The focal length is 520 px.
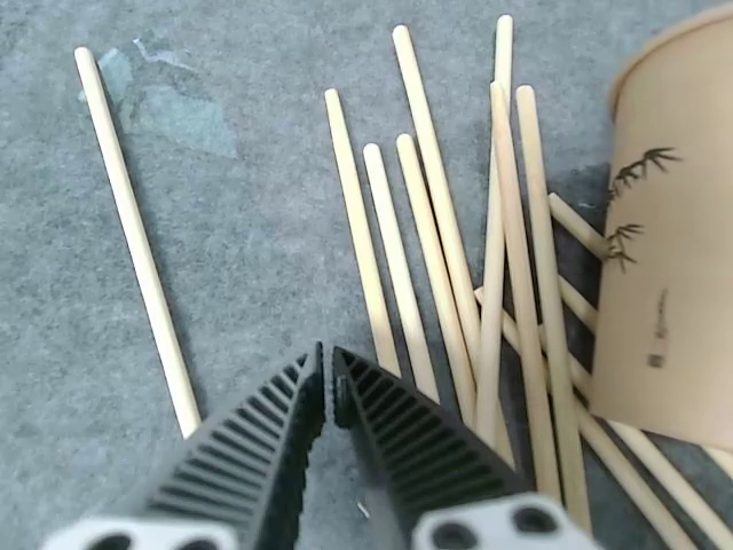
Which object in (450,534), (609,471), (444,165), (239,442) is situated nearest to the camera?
(450,534)

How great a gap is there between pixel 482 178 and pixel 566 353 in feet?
0.197

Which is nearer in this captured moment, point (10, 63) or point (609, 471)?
point (609, 471)

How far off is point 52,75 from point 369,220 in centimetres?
12.1

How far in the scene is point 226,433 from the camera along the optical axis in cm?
9.6

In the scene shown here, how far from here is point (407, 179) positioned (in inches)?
6.47

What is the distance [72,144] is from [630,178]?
16.7cm

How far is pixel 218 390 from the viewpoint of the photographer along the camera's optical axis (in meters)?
0.150

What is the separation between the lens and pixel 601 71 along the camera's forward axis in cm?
17.7

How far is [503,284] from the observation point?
157 millimetres

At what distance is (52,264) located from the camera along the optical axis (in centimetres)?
16.0

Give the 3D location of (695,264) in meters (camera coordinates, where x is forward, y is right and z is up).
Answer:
(0.103, 0.066, 0.002)

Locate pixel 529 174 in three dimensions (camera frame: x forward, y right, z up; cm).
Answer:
(16.4, 5.2, 3.2)

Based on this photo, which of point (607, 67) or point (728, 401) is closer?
point (728, 401)

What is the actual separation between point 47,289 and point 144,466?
0.203ft

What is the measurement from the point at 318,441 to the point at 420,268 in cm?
5.9

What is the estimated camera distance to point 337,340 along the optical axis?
15.4 centimetres

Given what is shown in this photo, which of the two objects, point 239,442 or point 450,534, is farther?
point 239,442

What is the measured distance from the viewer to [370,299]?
15.3 centimetres

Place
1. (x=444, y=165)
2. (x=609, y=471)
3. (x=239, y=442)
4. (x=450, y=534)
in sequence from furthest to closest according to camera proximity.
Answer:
1. (x=444, y=165)
2. (x=609, y=471)
3. (x=239, y=442)
4. (x=450, y=534)

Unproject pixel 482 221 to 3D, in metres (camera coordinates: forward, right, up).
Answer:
(0.163, 0.037, 0.017)

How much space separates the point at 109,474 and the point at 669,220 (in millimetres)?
155

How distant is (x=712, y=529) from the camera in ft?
0.452
